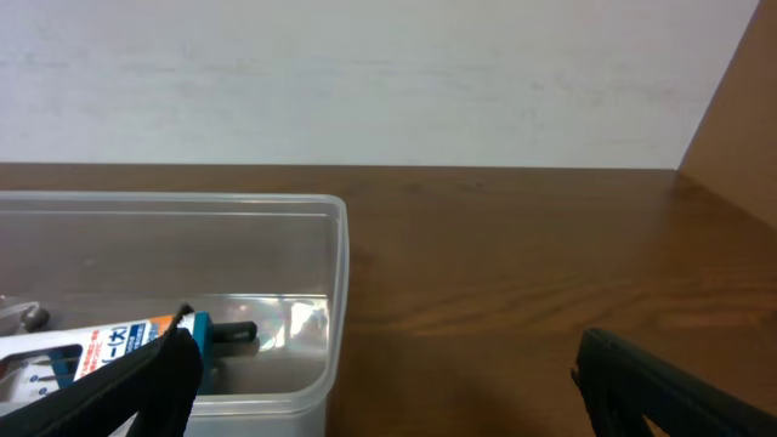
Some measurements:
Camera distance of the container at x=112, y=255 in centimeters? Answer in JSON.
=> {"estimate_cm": 32.8}
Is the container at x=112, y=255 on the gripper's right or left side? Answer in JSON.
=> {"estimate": "left"}
